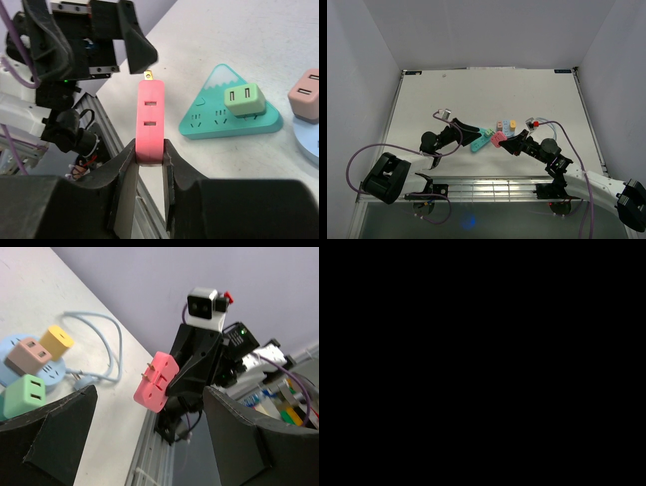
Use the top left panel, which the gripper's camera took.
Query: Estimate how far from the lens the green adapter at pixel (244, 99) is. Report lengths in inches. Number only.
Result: 8.9
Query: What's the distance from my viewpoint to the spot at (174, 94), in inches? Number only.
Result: 17.2
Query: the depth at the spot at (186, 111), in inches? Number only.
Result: 15.2
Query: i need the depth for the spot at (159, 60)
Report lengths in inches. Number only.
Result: 21.8
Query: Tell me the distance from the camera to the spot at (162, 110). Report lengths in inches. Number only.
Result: 4.7
